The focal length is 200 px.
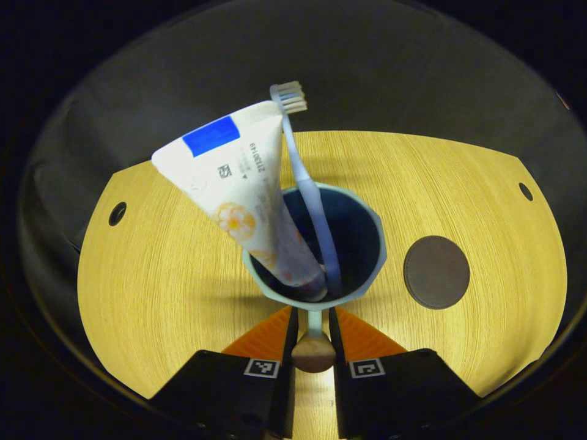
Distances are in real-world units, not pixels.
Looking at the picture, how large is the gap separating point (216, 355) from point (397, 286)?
0.201 meters

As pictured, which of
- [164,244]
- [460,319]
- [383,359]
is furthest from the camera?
[164,244]

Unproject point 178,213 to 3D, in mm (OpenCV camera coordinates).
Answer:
(-184, -13, 275)

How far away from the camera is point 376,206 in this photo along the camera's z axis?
0.798 feet

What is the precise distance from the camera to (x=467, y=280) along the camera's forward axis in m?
0.172

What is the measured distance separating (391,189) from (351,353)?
0.249 metres

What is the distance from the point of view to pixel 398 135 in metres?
0.313

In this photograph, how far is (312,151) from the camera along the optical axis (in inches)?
12.05

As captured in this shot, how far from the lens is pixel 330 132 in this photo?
325 mm

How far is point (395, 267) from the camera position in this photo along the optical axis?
20.1 cm

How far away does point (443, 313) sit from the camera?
0.524ft

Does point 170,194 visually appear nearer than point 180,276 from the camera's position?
No

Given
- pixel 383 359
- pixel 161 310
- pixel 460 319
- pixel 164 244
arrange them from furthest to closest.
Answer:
1. pixel 164 244
2. pixel 161 310
3. pixel 460 319
4. pixel 383 359

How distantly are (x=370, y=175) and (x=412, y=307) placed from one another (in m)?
0.216

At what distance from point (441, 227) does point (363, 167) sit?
0.513 feet

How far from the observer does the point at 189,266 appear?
229mm

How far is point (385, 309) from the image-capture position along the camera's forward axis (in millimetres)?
179

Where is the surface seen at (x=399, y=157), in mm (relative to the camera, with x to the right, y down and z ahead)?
(179, -124, 284)

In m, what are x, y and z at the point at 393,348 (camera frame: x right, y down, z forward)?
(0.048, 0.072, 0.067)

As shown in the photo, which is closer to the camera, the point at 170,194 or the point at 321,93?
the point at 321,93

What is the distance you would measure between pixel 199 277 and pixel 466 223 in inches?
15.50

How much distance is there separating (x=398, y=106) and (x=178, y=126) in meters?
0.374

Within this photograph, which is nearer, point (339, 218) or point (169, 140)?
point (339, 218)
